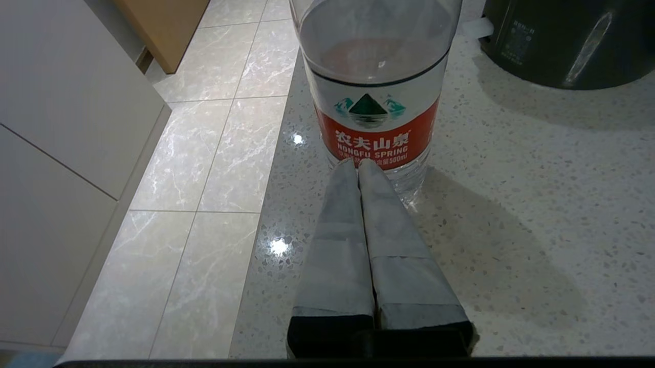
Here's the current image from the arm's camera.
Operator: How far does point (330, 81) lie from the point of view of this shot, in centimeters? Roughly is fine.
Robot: 13
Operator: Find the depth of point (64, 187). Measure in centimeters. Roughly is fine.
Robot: 108
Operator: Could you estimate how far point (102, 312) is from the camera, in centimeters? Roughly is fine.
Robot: 115
